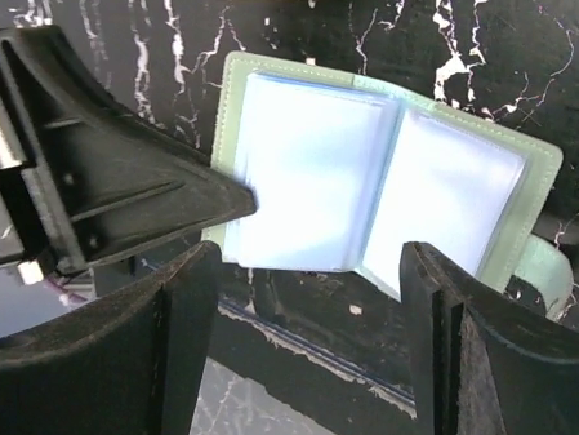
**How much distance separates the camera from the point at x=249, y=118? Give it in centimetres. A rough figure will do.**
About 21 cm.

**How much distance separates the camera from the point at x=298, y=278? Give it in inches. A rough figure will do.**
The camera is 12 in from the point at x=298, y=278.

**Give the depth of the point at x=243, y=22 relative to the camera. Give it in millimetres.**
Maybe 274 mm.

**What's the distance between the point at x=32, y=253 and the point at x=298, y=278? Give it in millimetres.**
approx 150 mm

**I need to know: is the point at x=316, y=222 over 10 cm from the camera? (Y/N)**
Y

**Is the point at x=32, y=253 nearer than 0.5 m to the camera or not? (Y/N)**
Y

